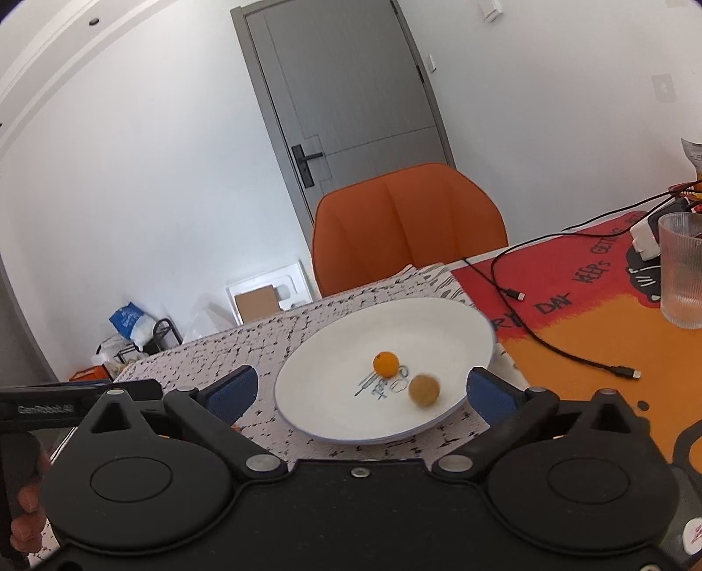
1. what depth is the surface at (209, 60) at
4.4 feet
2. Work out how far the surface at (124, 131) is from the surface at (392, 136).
5.2 feet
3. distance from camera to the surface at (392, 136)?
5.1 feet
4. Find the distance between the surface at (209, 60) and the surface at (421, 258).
5.3 feet
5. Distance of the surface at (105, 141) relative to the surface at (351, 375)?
7.0 feet
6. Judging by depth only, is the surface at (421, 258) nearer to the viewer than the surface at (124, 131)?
yes
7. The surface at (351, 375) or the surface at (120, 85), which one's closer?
the surface at (351, 375)
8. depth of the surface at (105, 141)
4.6 feet
